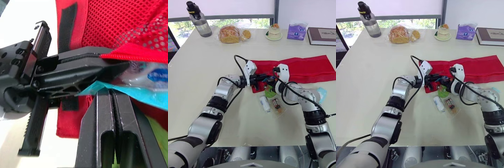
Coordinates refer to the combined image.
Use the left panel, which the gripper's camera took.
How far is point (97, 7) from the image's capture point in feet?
0.45

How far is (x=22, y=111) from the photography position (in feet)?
0.37

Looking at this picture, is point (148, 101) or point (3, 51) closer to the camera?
point (148, 101)

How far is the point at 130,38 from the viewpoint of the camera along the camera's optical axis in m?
0.11

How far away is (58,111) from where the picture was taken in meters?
0.15

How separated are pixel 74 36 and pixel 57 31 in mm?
34

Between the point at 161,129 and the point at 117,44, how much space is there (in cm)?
7.7

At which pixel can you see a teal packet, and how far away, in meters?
[156, 87], 0.086 meters

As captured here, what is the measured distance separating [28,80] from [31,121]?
3.1cm

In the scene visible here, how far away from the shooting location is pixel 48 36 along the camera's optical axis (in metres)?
0.14

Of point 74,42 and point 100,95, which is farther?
point 74,42

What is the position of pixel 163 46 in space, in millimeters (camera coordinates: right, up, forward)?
(61, 29, 99)

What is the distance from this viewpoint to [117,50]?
0.09 metres

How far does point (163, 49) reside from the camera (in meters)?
0.10

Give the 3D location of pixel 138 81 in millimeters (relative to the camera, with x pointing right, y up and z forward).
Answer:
(38, 2, 93)

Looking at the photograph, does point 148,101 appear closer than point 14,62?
Yes

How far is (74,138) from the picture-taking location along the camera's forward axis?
13.8cm

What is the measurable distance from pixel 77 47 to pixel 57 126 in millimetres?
87
